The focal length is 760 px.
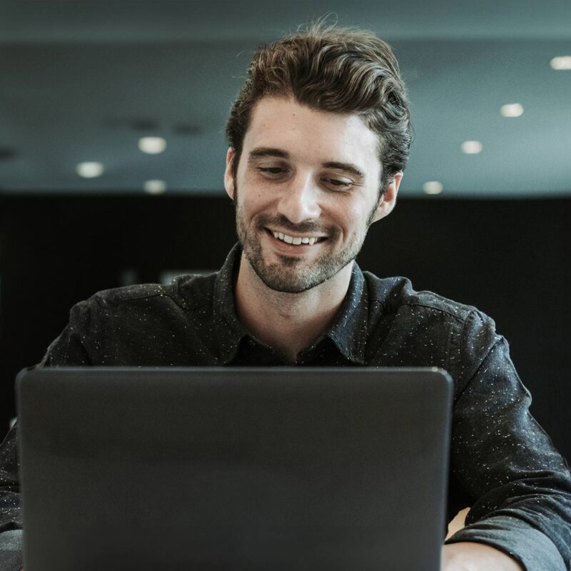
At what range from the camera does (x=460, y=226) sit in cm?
350

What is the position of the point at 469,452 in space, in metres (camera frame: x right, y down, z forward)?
(0.31, 0.28, 1.27)

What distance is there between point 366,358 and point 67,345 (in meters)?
0.56

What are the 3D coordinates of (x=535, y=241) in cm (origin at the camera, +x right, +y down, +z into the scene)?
(116, -20, 353)

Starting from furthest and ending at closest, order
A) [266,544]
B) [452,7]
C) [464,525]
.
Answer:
[452,7], [464,525], [266,544]

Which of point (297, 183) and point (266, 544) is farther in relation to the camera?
point (297, 183)

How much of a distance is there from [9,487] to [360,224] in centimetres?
75

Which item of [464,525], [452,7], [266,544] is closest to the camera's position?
[266,544]

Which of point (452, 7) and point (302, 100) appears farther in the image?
point (452, 7)

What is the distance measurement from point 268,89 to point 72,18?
91.8 inches

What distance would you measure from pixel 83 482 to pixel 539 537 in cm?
64

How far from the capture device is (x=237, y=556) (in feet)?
2.21

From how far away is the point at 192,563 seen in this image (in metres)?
0.68

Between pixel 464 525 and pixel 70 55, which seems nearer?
pixel 464 525

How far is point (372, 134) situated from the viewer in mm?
1398

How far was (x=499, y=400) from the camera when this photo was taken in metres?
1.31

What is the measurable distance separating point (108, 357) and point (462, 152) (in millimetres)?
2480

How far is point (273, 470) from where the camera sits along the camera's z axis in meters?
0.67

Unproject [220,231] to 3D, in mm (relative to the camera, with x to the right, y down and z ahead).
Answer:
(-300, -251, 3533)

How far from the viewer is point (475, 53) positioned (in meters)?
3.42

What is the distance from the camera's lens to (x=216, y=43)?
3479mm

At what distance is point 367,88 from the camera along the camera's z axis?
1380 mm

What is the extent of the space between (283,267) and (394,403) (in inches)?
28.3
